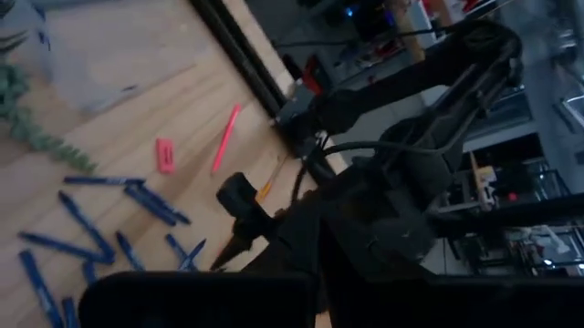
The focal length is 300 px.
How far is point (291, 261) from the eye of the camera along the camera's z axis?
0.063 metres

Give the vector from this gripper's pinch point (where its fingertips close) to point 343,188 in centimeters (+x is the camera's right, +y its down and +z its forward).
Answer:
(3.9, 0.2, 18.4)

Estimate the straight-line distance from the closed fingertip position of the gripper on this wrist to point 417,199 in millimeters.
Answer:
212

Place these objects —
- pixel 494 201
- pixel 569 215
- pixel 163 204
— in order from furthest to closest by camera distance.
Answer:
pixel 494 201 → pixel 569 215 → pixel 163 204

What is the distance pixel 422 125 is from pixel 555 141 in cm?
611.8

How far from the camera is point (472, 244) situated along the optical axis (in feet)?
15.497

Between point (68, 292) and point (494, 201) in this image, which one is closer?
point (68, 292)

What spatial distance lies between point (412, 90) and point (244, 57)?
0.343 metres

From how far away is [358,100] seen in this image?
0.554m

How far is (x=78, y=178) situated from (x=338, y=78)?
7.539ft

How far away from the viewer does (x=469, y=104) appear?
1.055 feet

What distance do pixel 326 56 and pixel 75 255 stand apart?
2.405m

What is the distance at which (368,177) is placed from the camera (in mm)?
289

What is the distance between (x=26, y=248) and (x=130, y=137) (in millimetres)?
166

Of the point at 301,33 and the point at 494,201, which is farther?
the point at 494,201

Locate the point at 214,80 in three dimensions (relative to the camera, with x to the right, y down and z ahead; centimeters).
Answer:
(-14.7, -16.1, 55.0)

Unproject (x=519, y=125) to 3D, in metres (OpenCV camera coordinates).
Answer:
(3.945, -0.725, 5.109)

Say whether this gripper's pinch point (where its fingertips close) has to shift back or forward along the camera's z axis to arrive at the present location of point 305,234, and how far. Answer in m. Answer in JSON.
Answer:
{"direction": "back", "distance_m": 0.032}

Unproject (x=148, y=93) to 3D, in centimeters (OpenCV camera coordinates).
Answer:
(-21.2, -10.7, 42.7)

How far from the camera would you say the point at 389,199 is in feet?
0.844

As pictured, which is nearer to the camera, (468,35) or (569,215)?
(468,35)

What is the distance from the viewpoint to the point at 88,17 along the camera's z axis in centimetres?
38.6

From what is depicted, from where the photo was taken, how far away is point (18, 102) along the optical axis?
0.302m

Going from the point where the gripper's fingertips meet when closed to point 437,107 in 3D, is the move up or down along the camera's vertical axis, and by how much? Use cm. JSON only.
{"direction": "up", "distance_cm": 8.4}

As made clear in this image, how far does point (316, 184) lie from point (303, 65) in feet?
6.487

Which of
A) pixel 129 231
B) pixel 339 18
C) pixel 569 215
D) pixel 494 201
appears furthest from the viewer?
pixel 494 201

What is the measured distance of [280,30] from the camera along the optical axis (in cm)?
260.4
